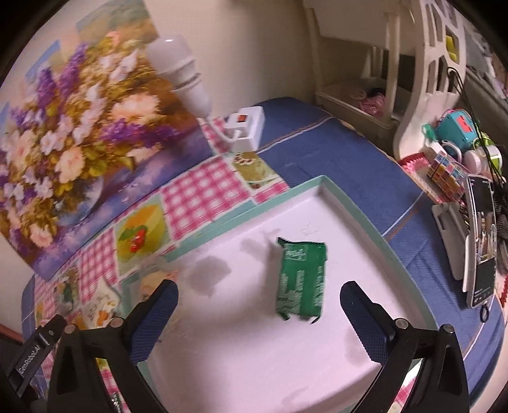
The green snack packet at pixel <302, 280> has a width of 1.7 inches.
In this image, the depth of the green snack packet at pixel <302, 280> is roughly 6.6 inches.
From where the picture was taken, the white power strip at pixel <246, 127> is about 11.0 inches away.
